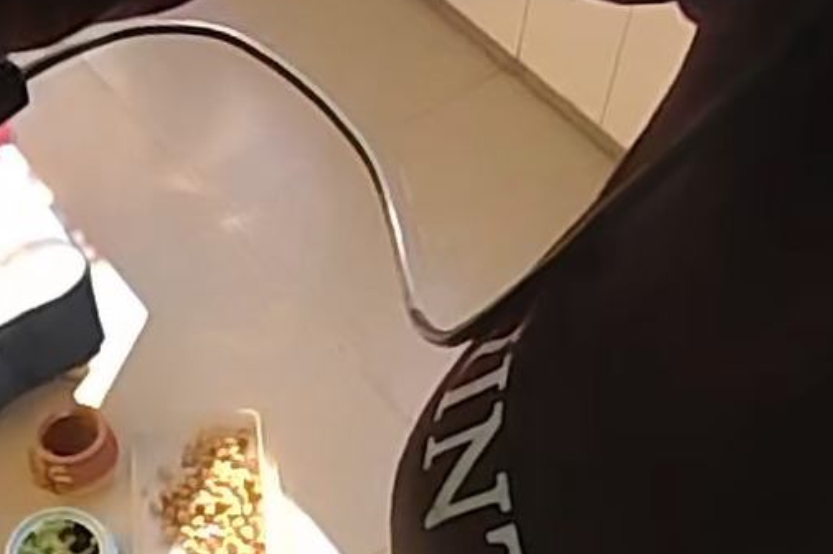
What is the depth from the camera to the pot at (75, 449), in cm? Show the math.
Opposite edges: (76, 403), (75, 494)
Actual span across the line of sight ≈ 11.9 cm
Apparent span = √((76 - 75)² + (494 - 403)²) = 91 px
Focal length ≈ 1120 px
Depth = focal length · actual span / apparent span = 1120 · 11.9 / 91 = 146.5 cm
